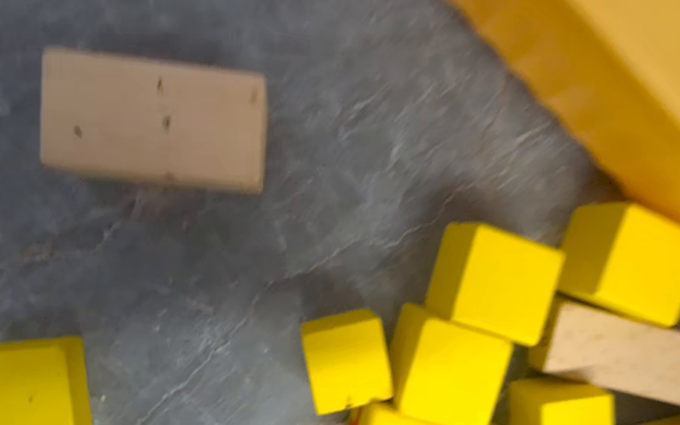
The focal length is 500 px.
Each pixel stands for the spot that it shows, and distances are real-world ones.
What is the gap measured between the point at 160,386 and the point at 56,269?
5.1cm

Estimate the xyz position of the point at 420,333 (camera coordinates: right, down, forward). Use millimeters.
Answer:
(25, 35, 148)

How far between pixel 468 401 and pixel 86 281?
0.13 metres

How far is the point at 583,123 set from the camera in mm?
167

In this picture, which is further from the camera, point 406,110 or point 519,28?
point 406,110

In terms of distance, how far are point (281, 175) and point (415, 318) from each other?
0.06 metres

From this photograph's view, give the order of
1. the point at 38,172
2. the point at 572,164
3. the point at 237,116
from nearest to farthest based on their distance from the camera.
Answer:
the point at 237,116
the point at 38,172
the point at 572,164

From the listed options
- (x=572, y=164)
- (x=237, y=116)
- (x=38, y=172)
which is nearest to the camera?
(x=237, y=116)

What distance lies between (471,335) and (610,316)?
0.06 metres

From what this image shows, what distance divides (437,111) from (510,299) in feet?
0.22

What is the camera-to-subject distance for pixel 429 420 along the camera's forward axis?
0.488ft

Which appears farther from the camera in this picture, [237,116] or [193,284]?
[193,284]

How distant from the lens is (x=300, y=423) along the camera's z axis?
0.568 feet

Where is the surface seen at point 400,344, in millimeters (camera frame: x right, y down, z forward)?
(20, 41, 160)

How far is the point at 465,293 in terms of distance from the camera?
15.1 centimetres

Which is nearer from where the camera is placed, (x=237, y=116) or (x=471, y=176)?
(x=237, y=116)

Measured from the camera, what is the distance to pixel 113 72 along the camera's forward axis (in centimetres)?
14.2

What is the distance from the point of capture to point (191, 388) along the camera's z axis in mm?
169

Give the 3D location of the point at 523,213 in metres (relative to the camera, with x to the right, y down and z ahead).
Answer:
(0.068, 0.002, 0.185)

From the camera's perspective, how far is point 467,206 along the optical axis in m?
0.18

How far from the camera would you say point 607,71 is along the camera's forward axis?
5.25 inches

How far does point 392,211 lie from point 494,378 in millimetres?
63

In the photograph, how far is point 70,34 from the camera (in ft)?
0.55
